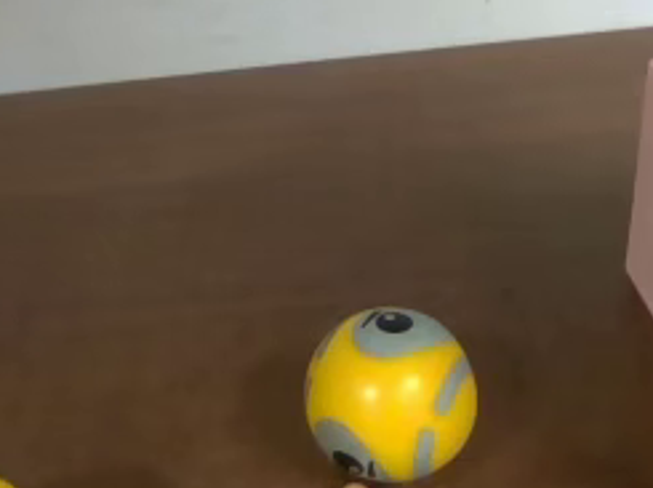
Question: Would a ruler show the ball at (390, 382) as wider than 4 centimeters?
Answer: yes

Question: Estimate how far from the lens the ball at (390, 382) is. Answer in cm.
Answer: approximately 27.0 centimeters

